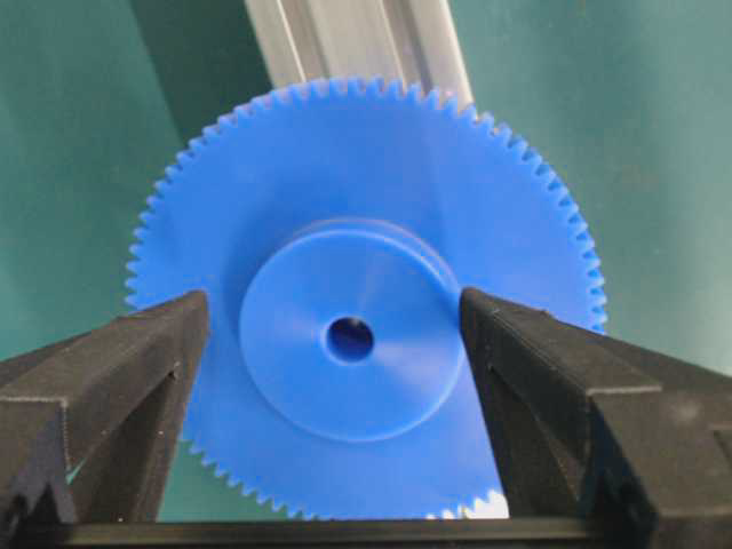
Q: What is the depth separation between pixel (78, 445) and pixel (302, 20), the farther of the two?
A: Just about 0.110m.
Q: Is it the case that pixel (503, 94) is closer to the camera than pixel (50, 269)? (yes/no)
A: yes
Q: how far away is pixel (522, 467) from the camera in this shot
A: Roughly 0.130m.
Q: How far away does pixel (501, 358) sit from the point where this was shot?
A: The depth is 0.134m.
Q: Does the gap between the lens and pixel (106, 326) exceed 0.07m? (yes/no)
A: yes
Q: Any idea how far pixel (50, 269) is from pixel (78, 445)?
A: Roughly 0.183m in a straight line.
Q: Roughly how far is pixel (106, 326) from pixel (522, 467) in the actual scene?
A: Around 0.078m, point to point.
